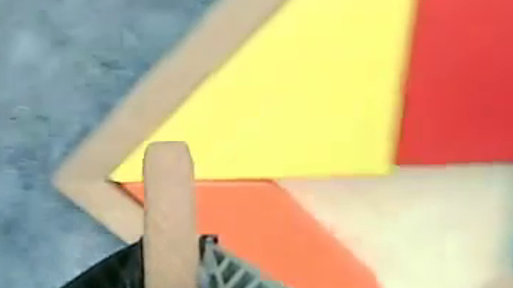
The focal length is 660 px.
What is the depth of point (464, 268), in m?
0.180
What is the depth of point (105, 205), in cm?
16.6
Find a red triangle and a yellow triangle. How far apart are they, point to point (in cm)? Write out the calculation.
Red triangle: pixel (507, 80), depth ≈ 14.9 cm
Yellow triangle: pixel (304, 102), depth ≈ 15.2 cm
Gap across the image ≈ 4.5 cm
Depth gap = 15.2 − 14.9 = 0.3 cm
Total distance = √(gap across the image² + depth gap²) = √(4.5² + 0.3²) = 4.5 cm
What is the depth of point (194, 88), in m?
0.153
